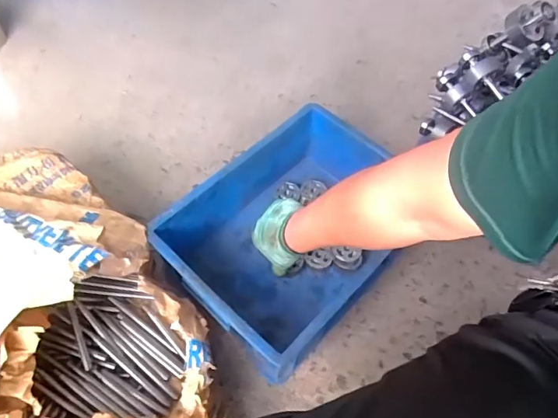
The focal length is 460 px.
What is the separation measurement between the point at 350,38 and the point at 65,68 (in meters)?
0.709

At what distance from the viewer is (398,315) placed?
2.612 feet

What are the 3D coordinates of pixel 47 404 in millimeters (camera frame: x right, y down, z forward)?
(-321, 270, 644)

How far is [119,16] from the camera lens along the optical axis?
123.1cm

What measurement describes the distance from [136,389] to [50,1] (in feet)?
3.527

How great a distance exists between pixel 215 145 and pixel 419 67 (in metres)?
0.537

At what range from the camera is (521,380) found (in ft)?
1.110

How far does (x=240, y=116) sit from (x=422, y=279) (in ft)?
1.704

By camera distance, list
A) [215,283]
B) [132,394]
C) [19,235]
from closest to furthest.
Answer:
[19,235] → [132,394] → [215,283]

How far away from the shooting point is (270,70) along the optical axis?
1.114 metres

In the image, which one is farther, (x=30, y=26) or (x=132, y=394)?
(x=30, y=26)

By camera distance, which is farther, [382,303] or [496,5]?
[496,5]

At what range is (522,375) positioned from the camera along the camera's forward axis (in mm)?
342

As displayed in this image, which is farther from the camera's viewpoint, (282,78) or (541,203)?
(282,78)

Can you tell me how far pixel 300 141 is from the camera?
2.928ft

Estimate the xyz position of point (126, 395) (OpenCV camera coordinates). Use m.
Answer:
(-0.222, 0.272, 0.678)

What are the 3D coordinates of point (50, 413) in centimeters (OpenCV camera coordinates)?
(-31.5, 28.3, 64.2)

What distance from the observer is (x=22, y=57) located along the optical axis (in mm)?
1098

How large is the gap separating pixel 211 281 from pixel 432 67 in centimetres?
74.5

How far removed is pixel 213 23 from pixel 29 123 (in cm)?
55.5

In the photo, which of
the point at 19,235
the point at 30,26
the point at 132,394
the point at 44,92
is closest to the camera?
the point at 19,235

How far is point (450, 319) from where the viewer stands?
31.16 inches

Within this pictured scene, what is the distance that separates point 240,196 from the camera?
839 mm
